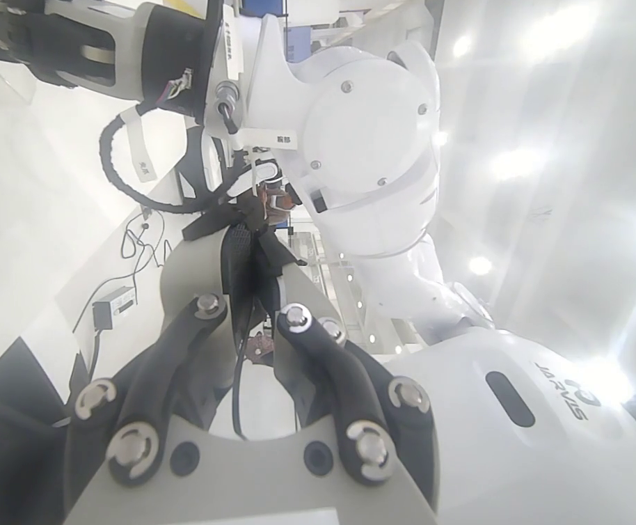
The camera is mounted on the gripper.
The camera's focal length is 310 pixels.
Prompt: I want to know how far the small adapter seen at (112,311) is from the camera. Give it in centimetres. No need to be exact. Digits only.
Response: 128

Prompt: Say the depth of the surface at (52,405). Give it in centimetres. No need to be exact. Digits only.
Response: 58

Prompt: Range to the surface at (510,213) in centimetres? No need to be exact. Digits only.
Response: 487

Prompt: How far do you reckon the small adapter seen at (112,311) is from the surface at (619,37) in centimetres? No need to be exact. Digits only.
Response: 539

